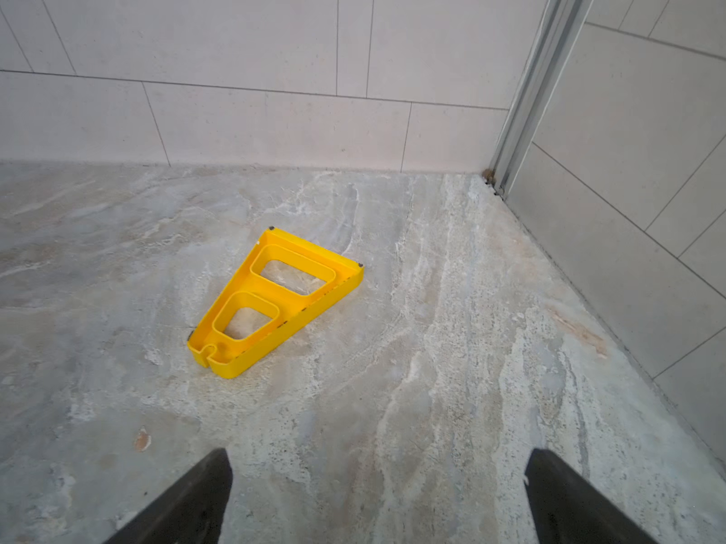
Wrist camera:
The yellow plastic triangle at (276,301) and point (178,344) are 7.0 centimeters apart.
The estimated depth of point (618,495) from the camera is 16.5 centimeters.
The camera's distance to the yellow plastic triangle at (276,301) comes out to 23.7 centimeters.
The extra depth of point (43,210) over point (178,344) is 9.9 centimeters.
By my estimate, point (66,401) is 18.5 centimeters from the camera.
